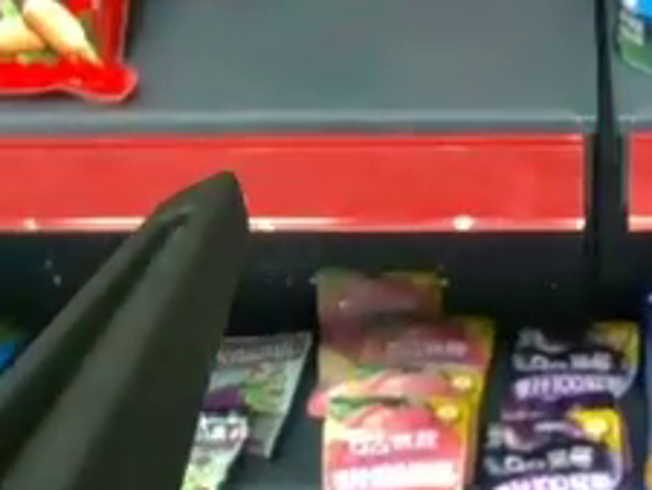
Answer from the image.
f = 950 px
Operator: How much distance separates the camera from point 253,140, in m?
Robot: About 0.415 m.
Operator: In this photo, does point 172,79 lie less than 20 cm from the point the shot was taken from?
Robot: Nope
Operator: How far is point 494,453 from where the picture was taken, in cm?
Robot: I'd say 74.1 cm.
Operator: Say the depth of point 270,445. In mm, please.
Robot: Point 270,445 sits about 790 mm away.
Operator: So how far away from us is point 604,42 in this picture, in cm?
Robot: Looks like 44.6 cm.
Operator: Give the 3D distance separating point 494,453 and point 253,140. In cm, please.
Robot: Roughly 41.8 cm.
